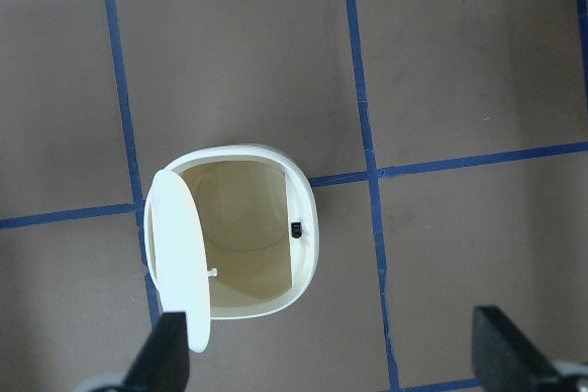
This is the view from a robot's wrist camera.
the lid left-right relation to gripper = left
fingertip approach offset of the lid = 7.4 inches
